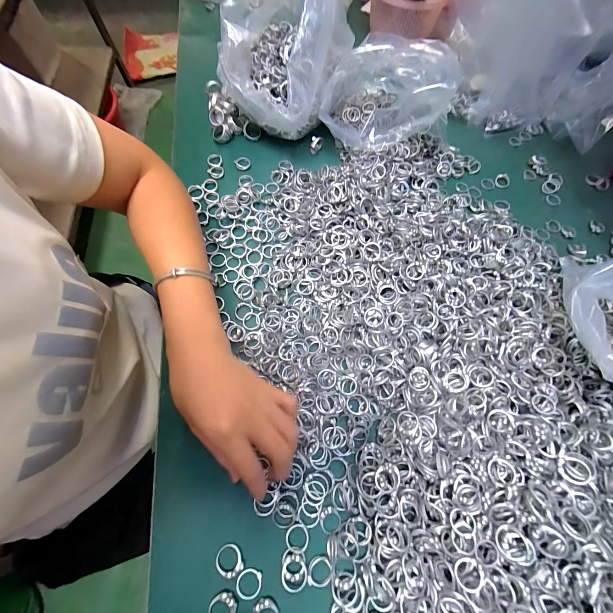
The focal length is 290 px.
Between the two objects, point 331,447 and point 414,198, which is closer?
point 331,447

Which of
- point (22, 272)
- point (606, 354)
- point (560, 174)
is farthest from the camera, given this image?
point (560, 174)

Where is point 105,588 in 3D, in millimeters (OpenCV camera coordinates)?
(-578, 812, 839)

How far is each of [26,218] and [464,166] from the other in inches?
20.37

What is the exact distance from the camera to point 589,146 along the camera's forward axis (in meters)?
0.455

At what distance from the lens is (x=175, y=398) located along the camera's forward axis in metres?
0.230

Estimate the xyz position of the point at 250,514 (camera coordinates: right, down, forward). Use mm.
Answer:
(-51, 191, 269)

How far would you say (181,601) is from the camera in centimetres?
23.7

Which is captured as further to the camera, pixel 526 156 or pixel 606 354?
pixel 526 156

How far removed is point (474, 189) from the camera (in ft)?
1.412

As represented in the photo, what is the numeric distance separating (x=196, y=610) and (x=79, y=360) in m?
0.221

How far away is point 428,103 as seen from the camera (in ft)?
1.270

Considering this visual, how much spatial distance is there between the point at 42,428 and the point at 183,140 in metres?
0.845

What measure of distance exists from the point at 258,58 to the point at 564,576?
63.2cm

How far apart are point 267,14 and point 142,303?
0.422m

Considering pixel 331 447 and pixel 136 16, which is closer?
pixel 331 447

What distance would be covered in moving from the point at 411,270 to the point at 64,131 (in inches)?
13.51

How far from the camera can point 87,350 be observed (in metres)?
0.217

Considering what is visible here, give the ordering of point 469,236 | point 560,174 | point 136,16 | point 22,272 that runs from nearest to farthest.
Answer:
point 22,272 → point 469,236 → point 560,174 → point 136,16

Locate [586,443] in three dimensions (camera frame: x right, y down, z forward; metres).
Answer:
(0.263, 0.129, 0.274)

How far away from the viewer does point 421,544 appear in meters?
0.241

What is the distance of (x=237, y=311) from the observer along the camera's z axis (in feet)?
1.112

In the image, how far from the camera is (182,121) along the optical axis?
2.480 ft
